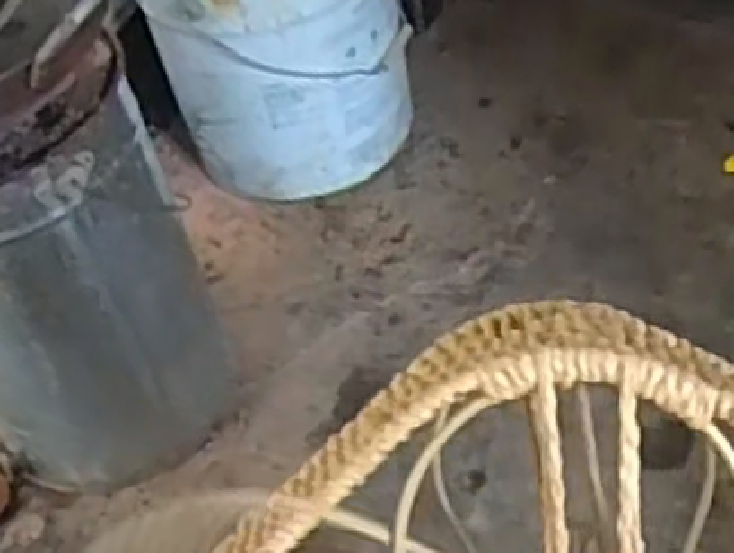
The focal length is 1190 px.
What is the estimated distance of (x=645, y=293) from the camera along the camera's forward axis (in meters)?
1.18

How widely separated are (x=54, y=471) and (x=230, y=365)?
0.20 meters

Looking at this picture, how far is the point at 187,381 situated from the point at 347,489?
78.5 centimetres

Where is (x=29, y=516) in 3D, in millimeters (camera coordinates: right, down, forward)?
(-319, 227, 1132)

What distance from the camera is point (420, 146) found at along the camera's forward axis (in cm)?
139.4

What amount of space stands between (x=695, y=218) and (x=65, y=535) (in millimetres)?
702

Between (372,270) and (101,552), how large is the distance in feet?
1.32

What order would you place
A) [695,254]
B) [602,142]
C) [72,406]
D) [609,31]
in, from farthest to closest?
1. [609,31]
2. [602,142]
3. [695,254]
4. [72,406]

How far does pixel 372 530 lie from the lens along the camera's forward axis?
0.37m

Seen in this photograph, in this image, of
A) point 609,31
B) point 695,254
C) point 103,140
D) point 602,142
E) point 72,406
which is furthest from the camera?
point 609,31

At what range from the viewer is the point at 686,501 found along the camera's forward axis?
0.99 metres

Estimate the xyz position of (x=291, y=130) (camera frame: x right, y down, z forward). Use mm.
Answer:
(-81, -157, 1297)

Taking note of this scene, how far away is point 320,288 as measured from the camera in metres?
1.26

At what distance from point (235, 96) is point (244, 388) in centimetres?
31.5

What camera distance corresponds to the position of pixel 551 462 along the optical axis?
1.152ft

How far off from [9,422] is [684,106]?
810 mm

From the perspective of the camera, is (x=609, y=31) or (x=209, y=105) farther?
(x=609, y=31)

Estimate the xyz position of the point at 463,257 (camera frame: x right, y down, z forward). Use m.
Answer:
(0.103, -0.020, 1.264)

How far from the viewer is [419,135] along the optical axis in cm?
140.4

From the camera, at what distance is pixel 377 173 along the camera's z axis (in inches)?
54.29

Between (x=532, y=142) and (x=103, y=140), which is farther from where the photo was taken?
(x=532, y=142)

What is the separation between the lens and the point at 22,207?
91.0 cm

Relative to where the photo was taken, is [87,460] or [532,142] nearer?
[87,460]
